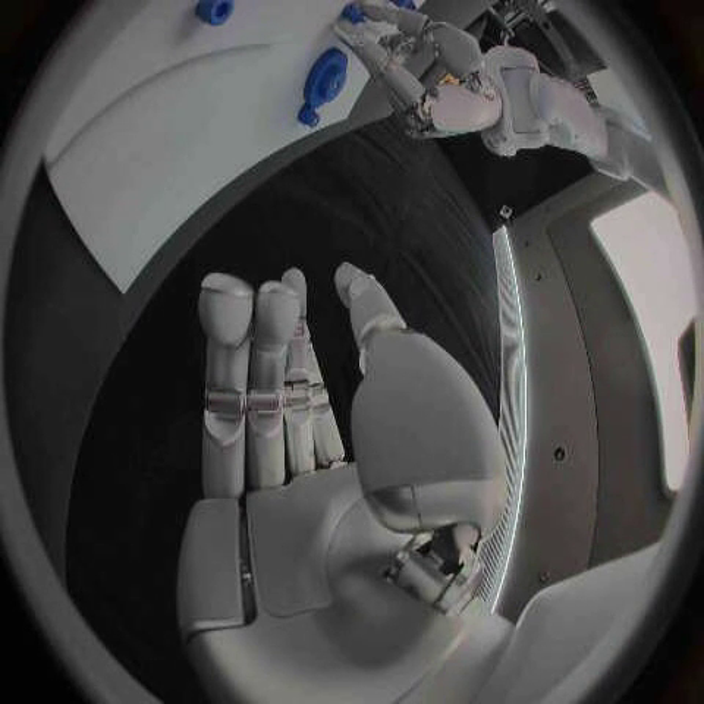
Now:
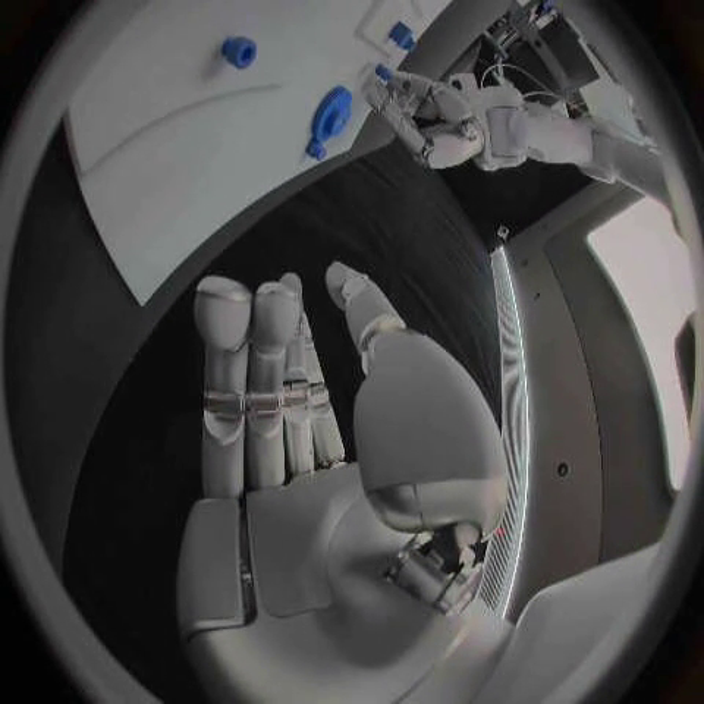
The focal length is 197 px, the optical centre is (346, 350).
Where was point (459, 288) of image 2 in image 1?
[460, 266]
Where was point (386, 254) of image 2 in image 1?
[385, 229]
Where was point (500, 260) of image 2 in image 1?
[502, 239]
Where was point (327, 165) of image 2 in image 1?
[322, 134]
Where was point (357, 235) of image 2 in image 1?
[355, 210]
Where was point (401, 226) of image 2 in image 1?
[401, 201]
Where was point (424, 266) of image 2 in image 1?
[424, 242]
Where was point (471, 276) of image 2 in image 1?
[472, 255]
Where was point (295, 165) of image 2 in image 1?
[286, 132]
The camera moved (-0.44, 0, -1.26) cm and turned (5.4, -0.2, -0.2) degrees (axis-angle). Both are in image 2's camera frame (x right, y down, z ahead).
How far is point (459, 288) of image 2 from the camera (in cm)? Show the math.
Same point in image 1: (460, 266)
Lens distortion: too large to triangulate
Depth by eye ≈ 133.8 cm
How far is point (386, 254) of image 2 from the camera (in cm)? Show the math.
Same point in image 1: (385, 229)
Lens distortion: too large to triangulate
Depth by eye ≈ 95.6 cm
